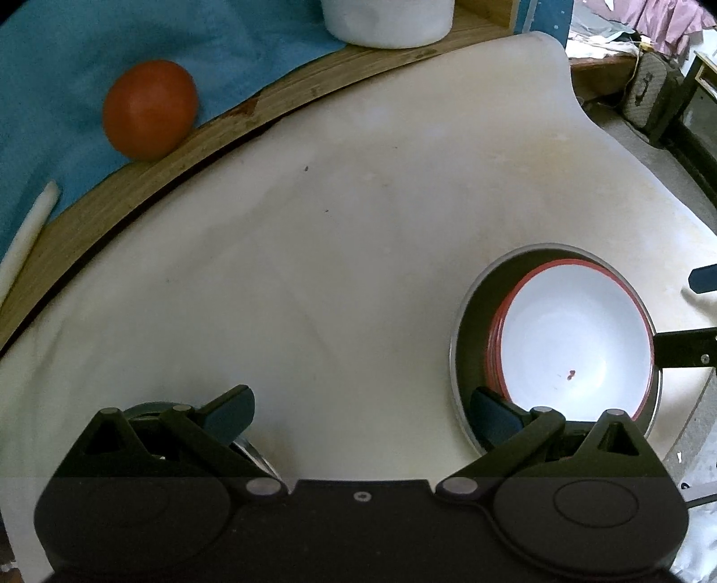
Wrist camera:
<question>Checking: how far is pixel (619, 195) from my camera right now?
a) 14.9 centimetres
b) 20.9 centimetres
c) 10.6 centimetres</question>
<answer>b</answer>
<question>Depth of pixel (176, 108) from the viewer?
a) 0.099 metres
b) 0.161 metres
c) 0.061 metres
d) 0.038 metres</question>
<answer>b</answer>
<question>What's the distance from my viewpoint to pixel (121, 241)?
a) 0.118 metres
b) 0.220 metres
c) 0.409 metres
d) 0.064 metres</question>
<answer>b</answer>
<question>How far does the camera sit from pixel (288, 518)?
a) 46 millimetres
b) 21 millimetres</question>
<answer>a</answer>
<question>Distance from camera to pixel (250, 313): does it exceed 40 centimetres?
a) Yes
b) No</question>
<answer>b</answer>
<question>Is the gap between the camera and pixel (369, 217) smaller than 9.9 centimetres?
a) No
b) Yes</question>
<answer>a</answer>
